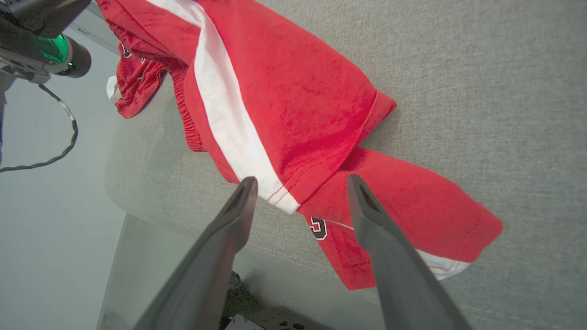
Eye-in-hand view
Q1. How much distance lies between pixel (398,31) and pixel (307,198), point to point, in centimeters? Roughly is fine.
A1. About 15 cm, straight-line.

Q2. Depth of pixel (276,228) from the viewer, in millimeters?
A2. Looks like 213 mm.

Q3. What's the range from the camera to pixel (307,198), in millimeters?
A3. The depth is 133 mm.

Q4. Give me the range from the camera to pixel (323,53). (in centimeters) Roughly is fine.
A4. Roughly 15 cm.

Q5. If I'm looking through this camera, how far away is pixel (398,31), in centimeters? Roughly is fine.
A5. I'd say 17 cm.

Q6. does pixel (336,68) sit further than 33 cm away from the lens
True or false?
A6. False

